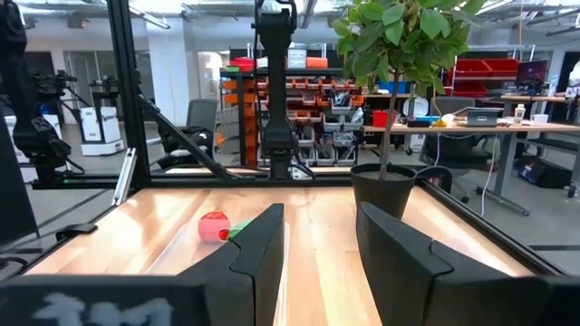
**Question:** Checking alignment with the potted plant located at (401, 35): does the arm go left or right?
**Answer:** Right.

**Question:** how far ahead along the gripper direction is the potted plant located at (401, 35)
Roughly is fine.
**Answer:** ~0.34 m.

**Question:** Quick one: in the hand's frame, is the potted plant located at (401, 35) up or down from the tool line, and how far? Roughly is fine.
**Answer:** Up by 0.08 m.

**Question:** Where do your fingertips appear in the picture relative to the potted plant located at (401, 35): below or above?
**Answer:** Below.

